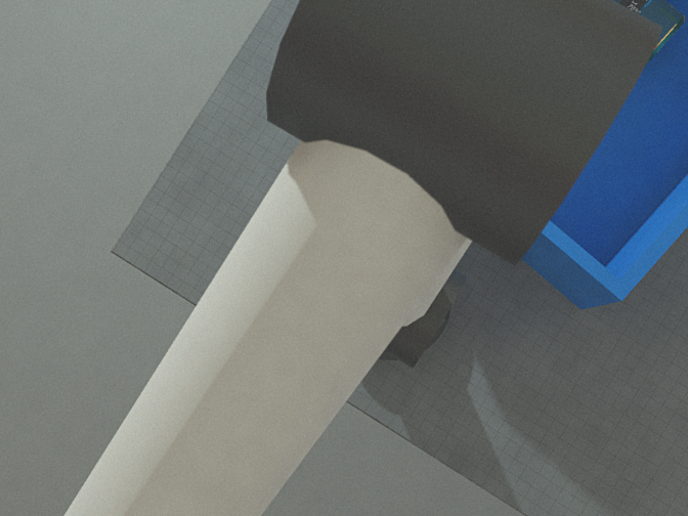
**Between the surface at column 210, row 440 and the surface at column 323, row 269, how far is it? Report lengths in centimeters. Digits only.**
8.3

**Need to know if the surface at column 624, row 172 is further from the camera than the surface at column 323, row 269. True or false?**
true

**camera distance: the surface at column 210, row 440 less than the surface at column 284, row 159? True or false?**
true

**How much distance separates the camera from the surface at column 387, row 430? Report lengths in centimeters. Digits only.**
170.1

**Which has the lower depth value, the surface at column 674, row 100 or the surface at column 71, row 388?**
surface at column 674, row 100

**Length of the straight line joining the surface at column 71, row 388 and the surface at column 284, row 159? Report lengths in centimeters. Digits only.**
99.3

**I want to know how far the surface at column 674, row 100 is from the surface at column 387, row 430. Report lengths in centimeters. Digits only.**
95.2

